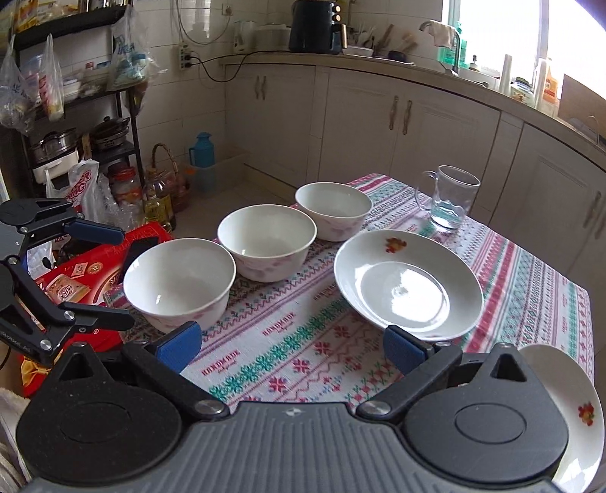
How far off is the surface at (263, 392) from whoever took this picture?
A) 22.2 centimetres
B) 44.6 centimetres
A) 22.2 centimetres

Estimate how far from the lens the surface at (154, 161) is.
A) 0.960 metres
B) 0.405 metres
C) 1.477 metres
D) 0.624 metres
C) 1.477 metres

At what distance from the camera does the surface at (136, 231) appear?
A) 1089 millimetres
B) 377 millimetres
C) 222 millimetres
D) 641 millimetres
D) 641 millimetres

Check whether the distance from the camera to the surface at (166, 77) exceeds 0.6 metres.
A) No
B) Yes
B) Yes

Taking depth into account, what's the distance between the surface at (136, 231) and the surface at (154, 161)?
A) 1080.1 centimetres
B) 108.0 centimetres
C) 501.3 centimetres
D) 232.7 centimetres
B) 108.0 centimetres

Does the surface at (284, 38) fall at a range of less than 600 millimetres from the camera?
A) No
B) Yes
A) No

